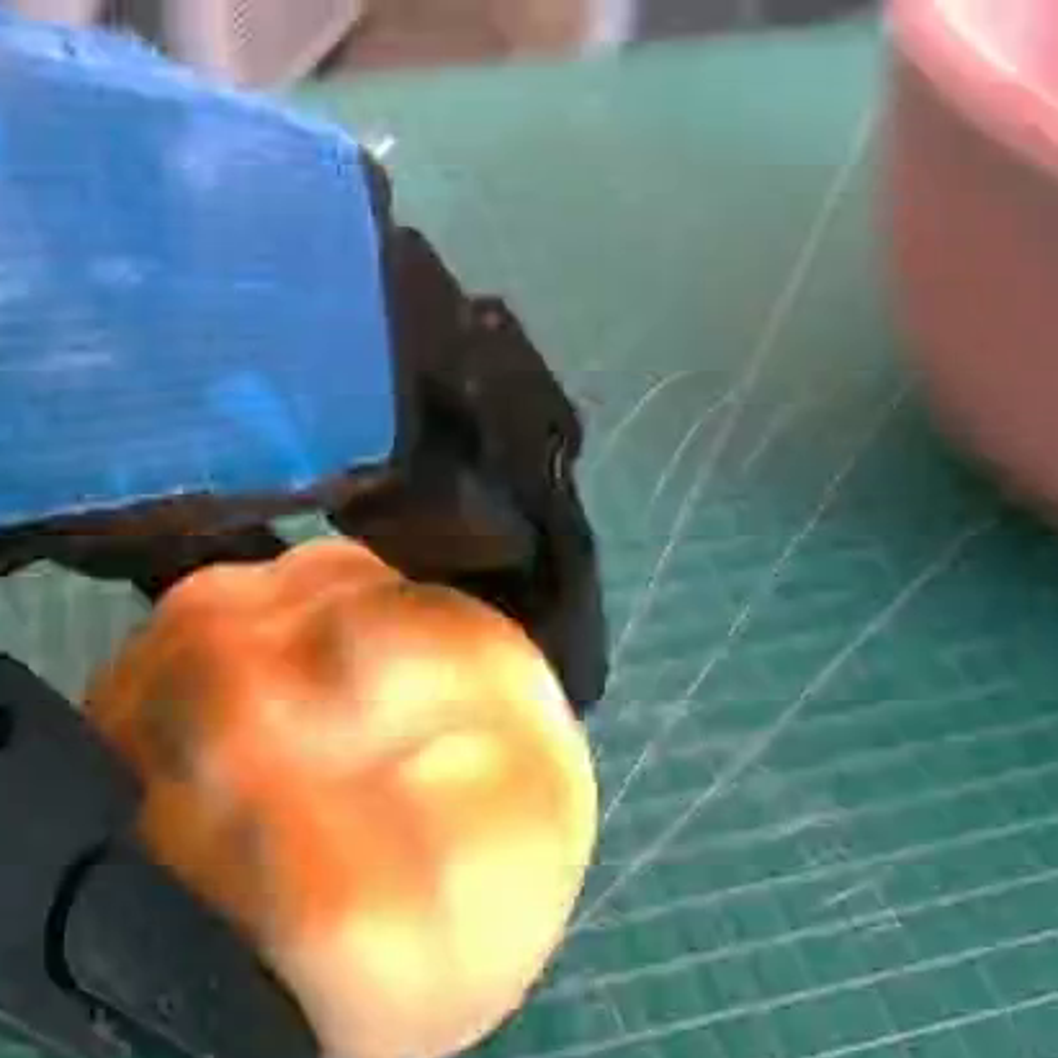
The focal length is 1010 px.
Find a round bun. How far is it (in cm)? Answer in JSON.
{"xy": [356, 747], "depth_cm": 10.7}
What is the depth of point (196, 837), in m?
0.104
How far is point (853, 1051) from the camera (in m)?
0.159
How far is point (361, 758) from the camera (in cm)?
10.7
